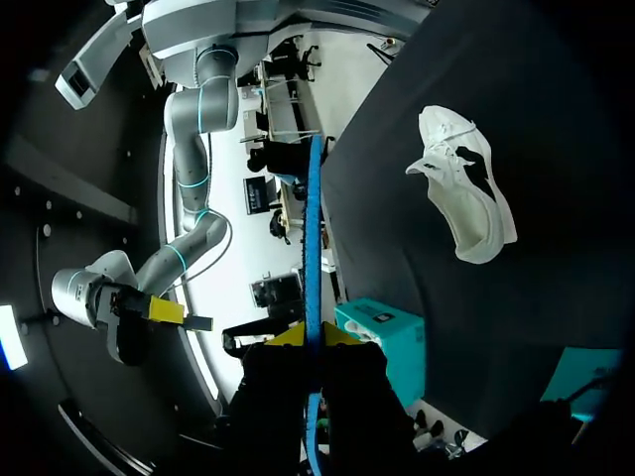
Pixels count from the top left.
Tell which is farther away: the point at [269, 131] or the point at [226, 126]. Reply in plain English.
Seen from the camera, of the point at [269, 131] and the point at [226, 126] the further one is the point at [269, 131].
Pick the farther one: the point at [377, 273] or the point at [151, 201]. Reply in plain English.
Of the point at [377, 273] and the point at [151, 201], the camera is farther from the point at [151, 201].
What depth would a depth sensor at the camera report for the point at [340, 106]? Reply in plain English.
From the viewpoint of this photo, the point at [340, 106] is 7 feet away.
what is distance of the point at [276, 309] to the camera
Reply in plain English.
The point at [276, 309] has a depth from the camera of 9 feet.
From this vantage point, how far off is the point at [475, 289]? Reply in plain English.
The camera is separated from the point at [475, 289] by 1 foot.
